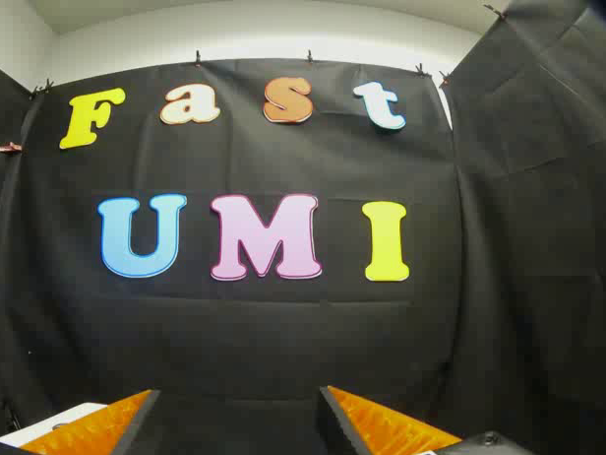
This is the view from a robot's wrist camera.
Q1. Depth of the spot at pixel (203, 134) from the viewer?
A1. Around 46.9 inches

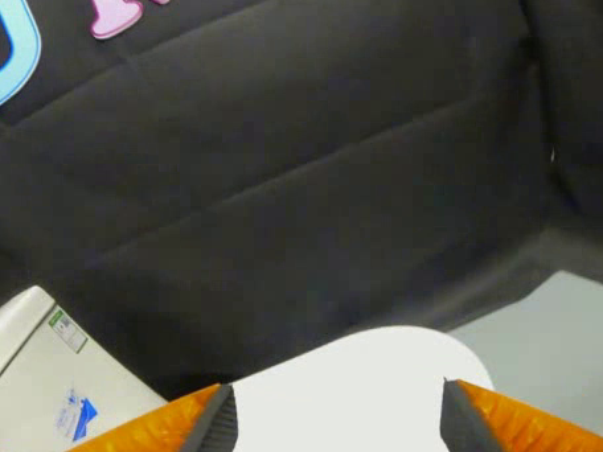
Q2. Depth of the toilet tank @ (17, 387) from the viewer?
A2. Around 14.9 inches

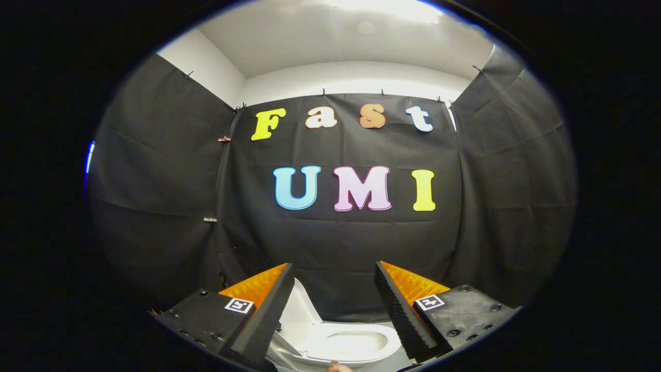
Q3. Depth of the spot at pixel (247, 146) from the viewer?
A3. Around 49.4 inches

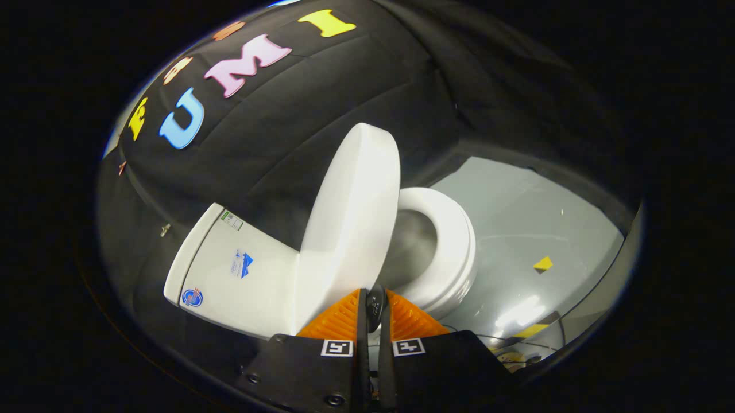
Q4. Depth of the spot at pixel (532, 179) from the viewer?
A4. Around 20.2 inches

